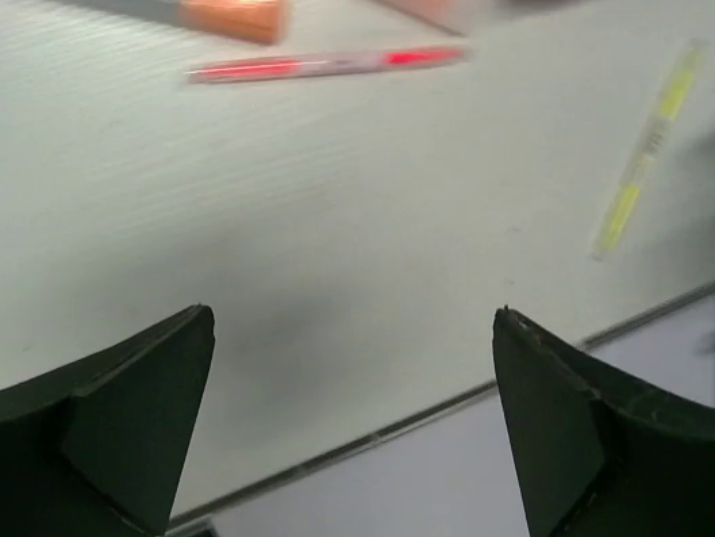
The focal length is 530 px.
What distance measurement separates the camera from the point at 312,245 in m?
0.300

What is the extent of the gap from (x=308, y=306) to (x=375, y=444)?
0.362 ft

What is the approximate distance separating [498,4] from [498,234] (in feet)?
0.435

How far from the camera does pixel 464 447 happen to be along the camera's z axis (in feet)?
1.212

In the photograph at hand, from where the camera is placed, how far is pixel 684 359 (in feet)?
1.337

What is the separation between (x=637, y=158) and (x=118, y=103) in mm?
313

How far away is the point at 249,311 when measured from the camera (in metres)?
0.301

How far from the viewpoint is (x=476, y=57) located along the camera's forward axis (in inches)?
11.56

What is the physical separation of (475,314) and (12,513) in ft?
0.984

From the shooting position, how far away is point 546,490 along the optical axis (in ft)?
0.336

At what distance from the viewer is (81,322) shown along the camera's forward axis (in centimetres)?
27.7

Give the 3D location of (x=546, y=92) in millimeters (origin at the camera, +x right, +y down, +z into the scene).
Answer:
(113, -105, 312)

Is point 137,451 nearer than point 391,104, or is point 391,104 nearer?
point 137,451

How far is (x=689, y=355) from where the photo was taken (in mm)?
408

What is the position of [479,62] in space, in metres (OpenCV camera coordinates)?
(0.069, -0.116, 0.295)

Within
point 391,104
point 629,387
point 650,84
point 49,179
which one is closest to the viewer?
point 629,387

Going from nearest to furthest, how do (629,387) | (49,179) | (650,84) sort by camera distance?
(629,387) → (49,179) → (650,84)

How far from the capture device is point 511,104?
1.010ft

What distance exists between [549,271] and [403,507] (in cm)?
19.2

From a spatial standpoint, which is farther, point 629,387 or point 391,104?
point 391,104

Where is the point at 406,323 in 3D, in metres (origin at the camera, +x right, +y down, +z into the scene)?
(0.031, 0.034, 0.332)

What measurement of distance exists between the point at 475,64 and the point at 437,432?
0.772ft
